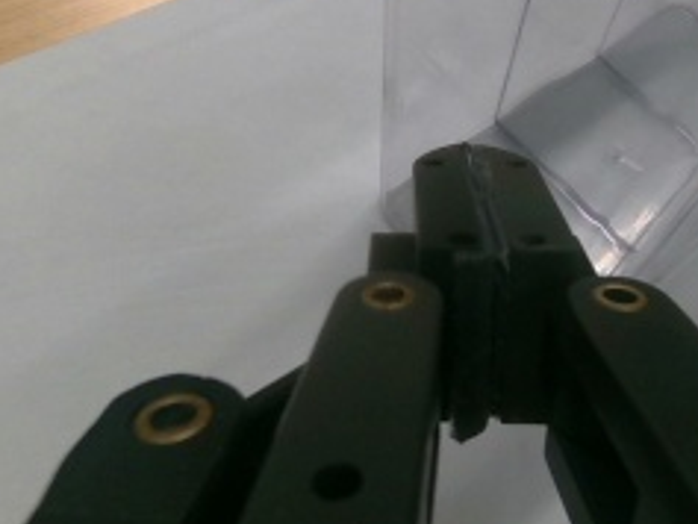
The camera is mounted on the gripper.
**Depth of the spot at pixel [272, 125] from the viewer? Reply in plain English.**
Looks like 6.7 inches.

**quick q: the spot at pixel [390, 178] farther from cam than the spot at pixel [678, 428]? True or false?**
true

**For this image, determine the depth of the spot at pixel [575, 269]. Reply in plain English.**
Roughly 3.4 inches from the viewpoint.

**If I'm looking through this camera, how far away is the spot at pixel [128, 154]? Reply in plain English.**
It's roughly 6.5 inches from the lens.

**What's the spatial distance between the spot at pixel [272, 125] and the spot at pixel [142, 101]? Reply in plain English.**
Roughly 1.4 inches in a straight line.

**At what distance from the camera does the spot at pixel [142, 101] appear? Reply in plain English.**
6.9 inches from the camera.

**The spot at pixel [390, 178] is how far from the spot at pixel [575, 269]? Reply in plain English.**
Around 3.0 inches.

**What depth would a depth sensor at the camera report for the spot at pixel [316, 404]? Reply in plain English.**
Close to 2.5 inches.

